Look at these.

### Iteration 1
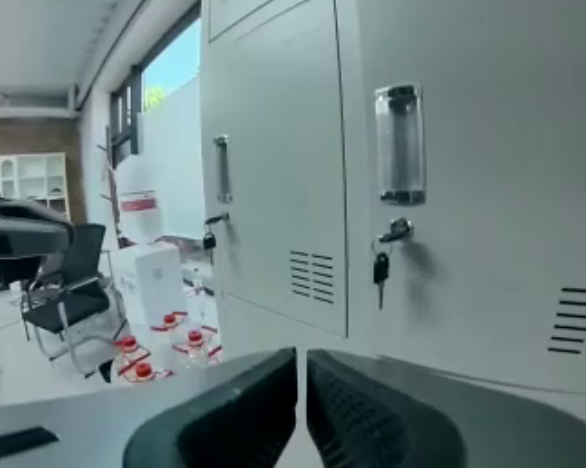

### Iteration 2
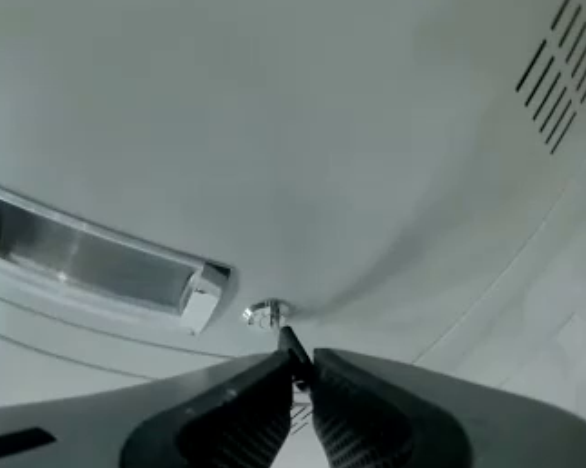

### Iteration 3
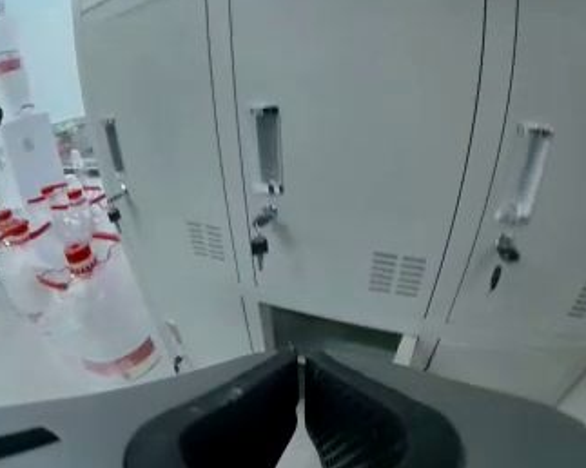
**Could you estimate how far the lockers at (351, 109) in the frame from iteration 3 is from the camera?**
27.4 centimetres

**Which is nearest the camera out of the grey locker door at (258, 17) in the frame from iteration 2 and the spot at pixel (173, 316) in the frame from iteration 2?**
the grey locker door at (258, 17) in the frame from iteration 2

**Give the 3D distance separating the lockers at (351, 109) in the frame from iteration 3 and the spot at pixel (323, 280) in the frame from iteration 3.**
24.0 centimetres

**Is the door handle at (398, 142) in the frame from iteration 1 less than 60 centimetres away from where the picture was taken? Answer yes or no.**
yes

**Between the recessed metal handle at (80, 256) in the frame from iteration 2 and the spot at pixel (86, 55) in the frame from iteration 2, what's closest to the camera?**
the spot at pixel (86, 55) in the frame from iteration 2

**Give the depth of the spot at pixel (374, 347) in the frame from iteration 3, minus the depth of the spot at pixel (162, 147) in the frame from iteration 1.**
-192.6 centimetres

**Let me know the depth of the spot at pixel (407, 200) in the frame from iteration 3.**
30.2 centimetres

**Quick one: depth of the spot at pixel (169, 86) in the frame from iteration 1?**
223.2 centimetres

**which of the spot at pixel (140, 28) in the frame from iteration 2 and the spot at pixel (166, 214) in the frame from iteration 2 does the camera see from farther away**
the spot at pixel (166, 214) in the frame from iteration 2

